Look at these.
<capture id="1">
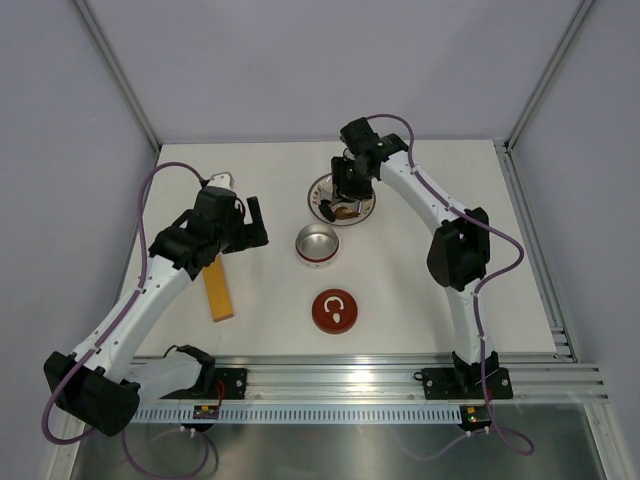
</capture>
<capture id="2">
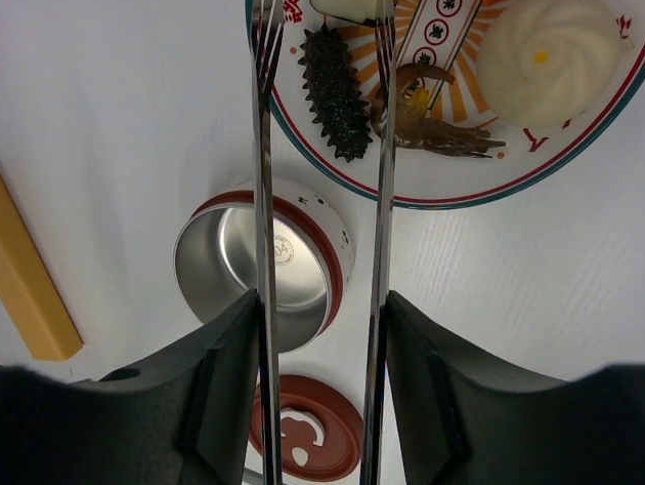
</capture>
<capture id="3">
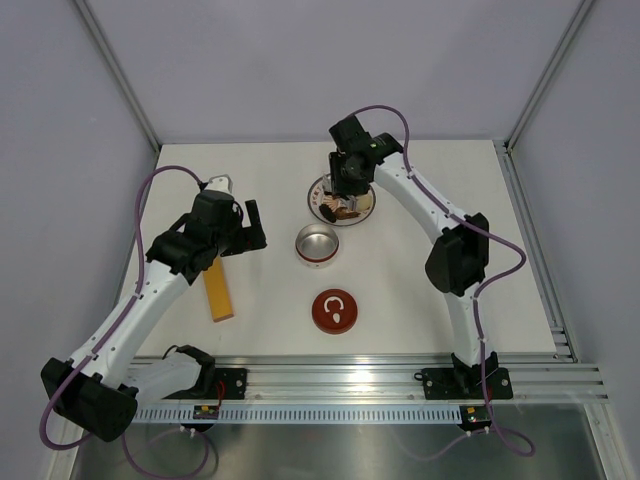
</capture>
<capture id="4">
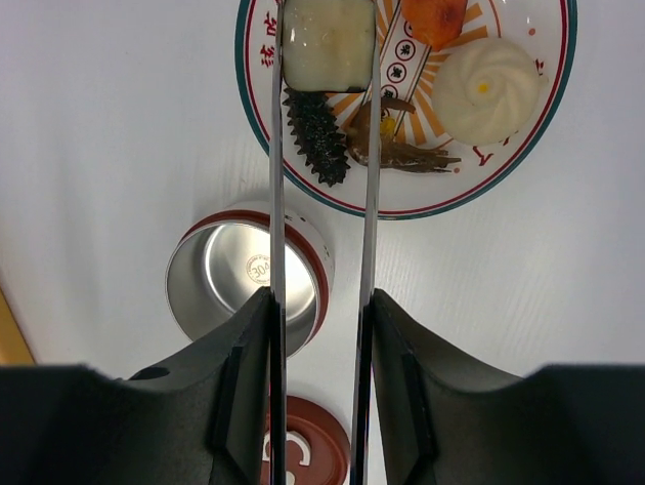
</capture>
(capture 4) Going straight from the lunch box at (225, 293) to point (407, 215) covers 6.2 inches.
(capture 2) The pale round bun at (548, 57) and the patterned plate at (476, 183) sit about 2.9 inches from each other.
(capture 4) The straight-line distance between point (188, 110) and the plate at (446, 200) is 7.6 inches.
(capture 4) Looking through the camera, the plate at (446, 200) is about 10.4 inches away.
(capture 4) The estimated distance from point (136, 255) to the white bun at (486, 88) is 11.5 inches.
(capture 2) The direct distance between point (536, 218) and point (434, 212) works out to 2.3 inches.
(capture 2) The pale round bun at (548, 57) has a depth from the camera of 6.6 inches.
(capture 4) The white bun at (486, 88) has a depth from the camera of 8.5 inches.
